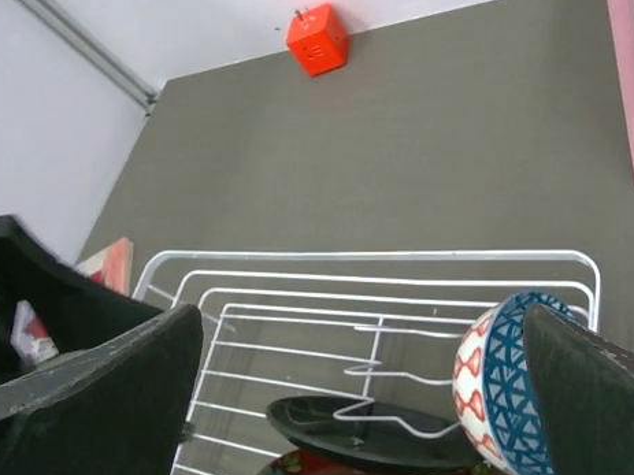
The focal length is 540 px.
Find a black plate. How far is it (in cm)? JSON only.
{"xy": [379, 446], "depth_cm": 32.9}
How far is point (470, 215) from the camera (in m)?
0.51
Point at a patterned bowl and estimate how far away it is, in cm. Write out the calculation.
Position in the image: (495, 401)
Opposite edges: (501, 468), (519, 293)
Apparent size = sqrt((519 - 501)^2 + (468 - 293)^2) = 176 px
True size ≈ 10.1 cm
Distance from the camera = focal length * true size / apparent size = 540 * 10.1 / 176 = 31.0 cm
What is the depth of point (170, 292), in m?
0.65
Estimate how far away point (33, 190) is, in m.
0.82
